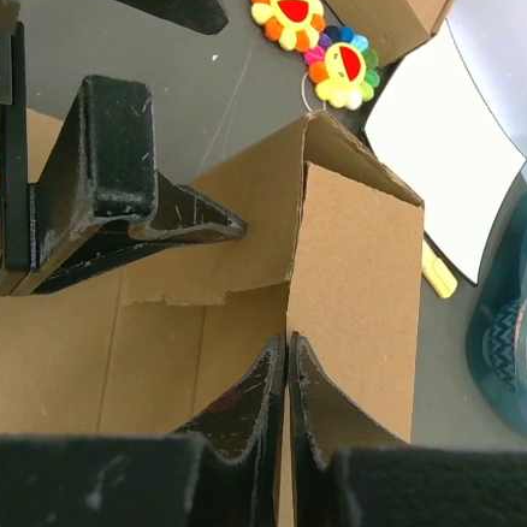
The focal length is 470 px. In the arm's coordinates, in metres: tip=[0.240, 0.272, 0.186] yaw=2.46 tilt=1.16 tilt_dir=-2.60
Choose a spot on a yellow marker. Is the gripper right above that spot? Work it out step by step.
Yellow marker: at (439, 277)
Spot straight below the gripper: (114, 351)
Offset right in the picture ≈ 0.311 m
Offset up in the picture ≈ 0.077 m
Picture right, in the arm's axes = (cos(yaw), sin(yaw)) = (cos(2.46), sin(2.46)) = (-0.777, 0.630)
Picture up, in the arm's axes = (-sin(yaw), cos(yaw)) = (-0.630, -0.777)
Move = offset right × picture right + offset up × picture up = 0.311 × (-0.777, 0.630) + 0.077 × (-0.630, -0.777) = (-0.290, 0.136) m
New position = tip + move = (0.240, 0.272) + (-0.290, 0.136) = (-0.050, 0.408) m
Distance to move = √((-0.290)² + 0.136²) = 0.320 m
Lined up (within 0.02 m)? 0.320 ≥ 0.02, so no
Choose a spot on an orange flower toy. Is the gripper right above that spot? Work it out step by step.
Orange flower toy: at (290, 13)
Spot straight below the gripper: (114, 351)
Offset right in the picture ≈ 0.110 m
Offset up in the picture ≈ 0.264 m
Picture right, in the arm's axes = (cos(yaw), sin(yaw)) = (cos(2.46), sin(2.46)) = (-0.777, 0.630)
Picture up, in the arm's axes = (-sin(yaw), cos(yaw)) = (-0.630, -0.777)
Move = offset right × picture right + offset up × picture up = 0.110 × (-0.777, 0.630) + 0.264 × (-0.630, -0.777) = (-0.252, -0.136) m
New position = tip + move = (0.240, 0.272) + (-0.252, -0.136) = (-0.012, 0.136) m
Distance to move = √((-0.252)² + (-0.136)²) = 0.286 m
Lined up (within 0.02 m)? 0.286 ≥ 0.02, so no
